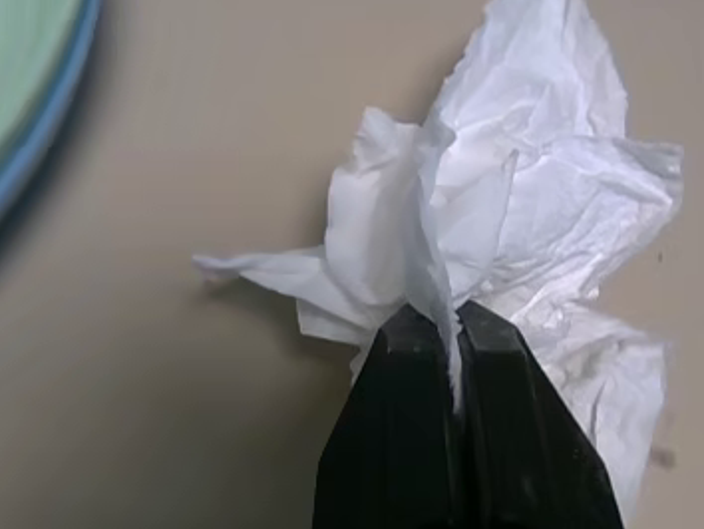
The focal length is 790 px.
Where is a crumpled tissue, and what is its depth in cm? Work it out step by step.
Pixel: (526, 213)
Edges: (378, 109), (653, 426)
Size in pixels = sqrt((653 - 378)^2 + (426 - 109)^2) = 420 px
Actual size: about 7.1 cm
Distance = focal length * actual size / size in pixels = 790 * 7.1 / 420 = 13.4 cm
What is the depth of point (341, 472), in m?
0.085
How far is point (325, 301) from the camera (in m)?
0.127
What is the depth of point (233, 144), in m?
0.163
